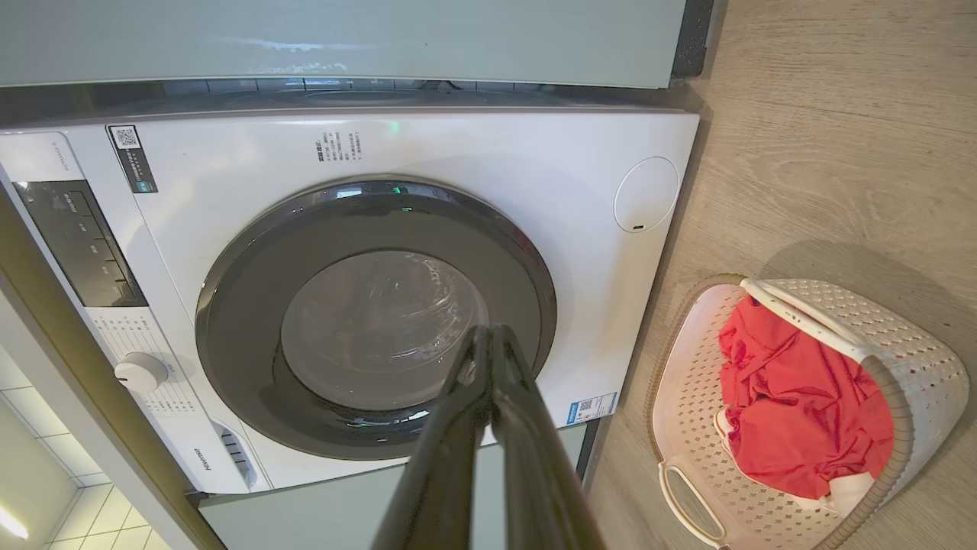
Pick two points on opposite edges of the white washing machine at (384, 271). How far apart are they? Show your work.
True size ≈ 80.5 cm
Edge pixels: (83, 318), (668, 227)
Size in the image = √((668 − 83)² + (318 − 227)²) = 592 px
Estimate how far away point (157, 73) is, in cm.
35.8
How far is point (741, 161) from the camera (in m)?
0.498
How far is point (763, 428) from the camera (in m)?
0.421
